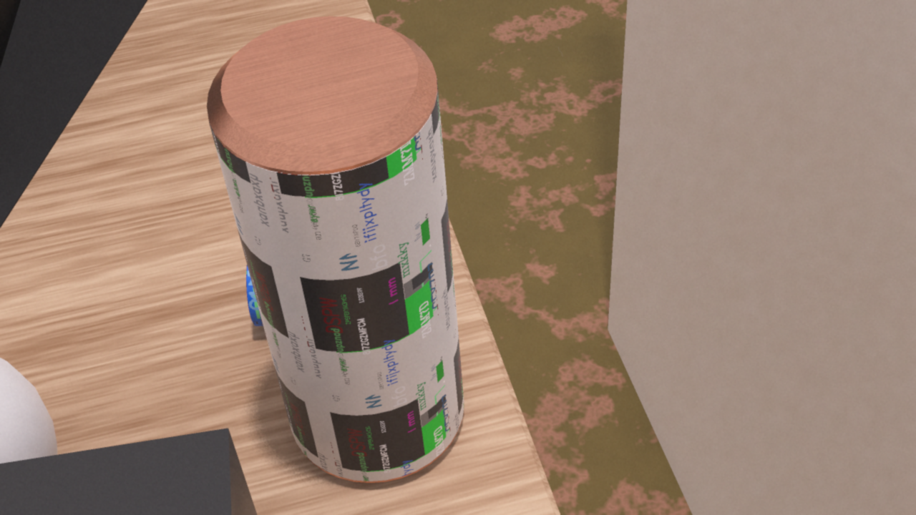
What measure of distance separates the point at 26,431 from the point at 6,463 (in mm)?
27

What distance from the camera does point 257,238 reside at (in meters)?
0.296

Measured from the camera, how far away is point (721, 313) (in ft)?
3.557

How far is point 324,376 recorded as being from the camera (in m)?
0.327

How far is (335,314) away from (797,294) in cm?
66.7

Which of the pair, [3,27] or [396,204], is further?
[3,27]

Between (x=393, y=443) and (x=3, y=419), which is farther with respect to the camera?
(x=393, y=443)

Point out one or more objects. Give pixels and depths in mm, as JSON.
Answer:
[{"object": "can", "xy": [346, 238], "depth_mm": 287}]

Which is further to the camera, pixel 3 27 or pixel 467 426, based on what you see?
pixel 3 27

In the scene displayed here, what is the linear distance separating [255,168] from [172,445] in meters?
0.076

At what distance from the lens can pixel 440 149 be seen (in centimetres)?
29.7

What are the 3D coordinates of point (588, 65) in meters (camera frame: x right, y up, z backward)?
(0.189, 0.278, -1.816)

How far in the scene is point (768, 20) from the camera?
85.2cm

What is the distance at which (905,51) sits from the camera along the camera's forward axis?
69.0 cm

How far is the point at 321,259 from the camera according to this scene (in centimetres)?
29.2

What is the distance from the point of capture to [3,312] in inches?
16.55

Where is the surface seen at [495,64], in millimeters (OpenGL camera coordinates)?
(55, 282, -1829)

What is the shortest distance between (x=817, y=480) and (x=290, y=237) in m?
0.761
